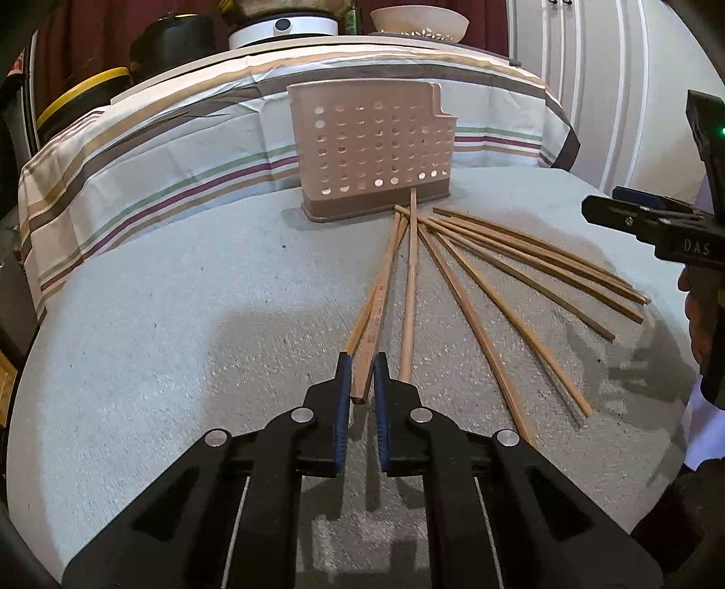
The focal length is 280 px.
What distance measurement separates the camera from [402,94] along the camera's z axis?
0.22 meters

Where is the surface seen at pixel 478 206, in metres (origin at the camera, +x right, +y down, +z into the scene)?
(0.140, -0.105, 0.308)

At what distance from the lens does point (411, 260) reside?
219 mm

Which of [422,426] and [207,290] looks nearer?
[422,426]

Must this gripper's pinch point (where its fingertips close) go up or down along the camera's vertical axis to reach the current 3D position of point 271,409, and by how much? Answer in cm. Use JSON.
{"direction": "down", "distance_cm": 2.8}

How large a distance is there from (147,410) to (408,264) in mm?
221

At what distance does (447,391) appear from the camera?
14.3 centimetres

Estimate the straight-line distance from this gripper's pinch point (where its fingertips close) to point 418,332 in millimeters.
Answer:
57

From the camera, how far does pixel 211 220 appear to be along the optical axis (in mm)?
306

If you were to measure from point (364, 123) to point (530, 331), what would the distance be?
228 mm

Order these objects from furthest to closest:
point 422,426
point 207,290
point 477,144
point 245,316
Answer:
point 477,144 > point 207,290 > point 245,316 > point 422,426

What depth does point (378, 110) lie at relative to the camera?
22.6 cm

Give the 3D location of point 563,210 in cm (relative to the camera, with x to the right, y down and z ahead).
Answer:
(28.6, -11.8, 31.3)

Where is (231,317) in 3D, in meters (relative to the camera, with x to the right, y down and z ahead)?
(-0.096, 0.018, 0.189)

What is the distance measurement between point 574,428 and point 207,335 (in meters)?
0.25

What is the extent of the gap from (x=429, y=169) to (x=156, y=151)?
427mm

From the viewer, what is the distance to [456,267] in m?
0.22

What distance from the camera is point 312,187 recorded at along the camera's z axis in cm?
26.7

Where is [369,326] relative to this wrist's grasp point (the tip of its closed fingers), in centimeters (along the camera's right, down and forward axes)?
(0.4, -1.5, 3.4)

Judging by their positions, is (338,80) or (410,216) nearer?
(338,80)

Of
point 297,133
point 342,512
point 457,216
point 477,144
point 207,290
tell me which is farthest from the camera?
point 477,144

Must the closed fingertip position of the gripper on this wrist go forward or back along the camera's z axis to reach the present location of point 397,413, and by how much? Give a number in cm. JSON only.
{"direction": "back", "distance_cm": 5.0}

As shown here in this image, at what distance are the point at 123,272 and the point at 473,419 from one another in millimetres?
376

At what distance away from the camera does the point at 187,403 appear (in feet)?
0.45

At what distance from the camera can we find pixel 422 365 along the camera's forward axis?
157 millimetres

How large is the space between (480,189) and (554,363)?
0.28 metres

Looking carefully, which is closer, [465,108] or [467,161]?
[465,108]
